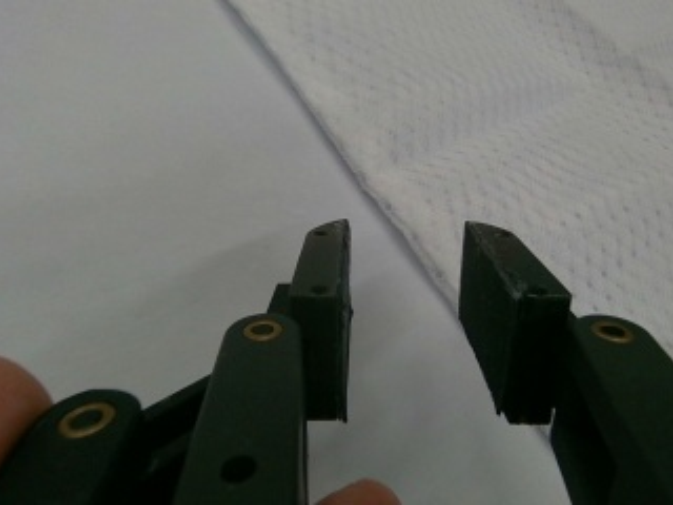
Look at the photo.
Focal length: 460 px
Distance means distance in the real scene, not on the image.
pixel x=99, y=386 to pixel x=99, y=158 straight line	6.6cm
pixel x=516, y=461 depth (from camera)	10.7cm
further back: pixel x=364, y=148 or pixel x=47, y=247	pixel x=364, y=148
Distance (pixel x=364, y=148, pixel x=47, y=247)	9.8cm
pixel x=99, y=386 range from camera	10.9cm
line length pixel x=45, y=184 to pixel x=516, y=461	14.4cm
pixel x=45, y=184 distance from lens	13.1cm
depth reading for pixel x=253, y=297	12.5cm
